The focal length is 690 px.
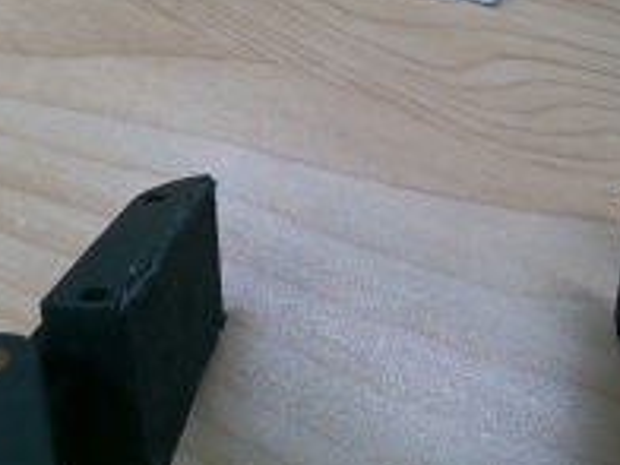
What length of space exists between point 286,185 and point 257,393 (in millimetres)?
38

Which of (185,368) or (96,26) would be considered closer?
(185,368)

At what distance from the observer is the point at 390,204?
119 millimetres

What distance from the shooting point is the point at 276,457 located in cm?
9.6

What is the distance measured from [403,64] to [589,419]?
77mm

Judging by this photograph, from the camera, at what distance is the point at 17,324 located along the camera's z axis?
110 mm

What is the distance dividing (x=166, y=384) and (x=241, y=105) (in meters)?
0.071

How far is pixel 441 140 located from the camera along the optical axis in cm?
12.6

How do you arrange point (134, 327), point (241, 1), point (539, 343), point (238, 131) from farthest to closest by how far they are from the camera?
point (241, 1) → point (238, 131) → point (539, 343) → point (134, 327)

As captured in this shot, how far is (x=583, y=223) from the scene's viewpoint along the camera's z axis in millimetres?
115

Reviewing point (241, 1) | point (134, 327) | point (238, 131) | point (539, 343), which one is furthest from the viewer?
point (241, 1)

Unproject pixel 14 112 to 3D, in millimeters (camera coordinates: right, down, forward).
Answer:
(-56, -23, 136)

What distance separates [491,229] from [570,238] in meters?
0.013

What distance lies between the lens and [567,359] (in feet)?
0.333

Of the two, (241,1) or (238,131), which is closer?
(238,131)

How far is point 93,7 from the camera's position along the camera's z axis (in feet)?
0.500

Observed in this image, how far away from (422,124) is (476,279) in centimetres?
3.4

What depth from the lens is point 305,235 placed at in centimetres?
11.6

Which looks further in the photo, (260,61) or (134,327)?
(260,61)

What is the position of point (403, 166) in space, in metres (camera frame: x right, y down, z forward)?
(0.017, -0.012, 0.124)

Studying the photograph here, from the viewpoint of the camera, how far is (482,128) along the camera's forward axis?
0.128 meters

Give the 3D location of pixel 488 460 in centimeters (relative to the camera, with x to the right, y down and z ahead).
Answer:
(2.5, 3.1, 9.4)
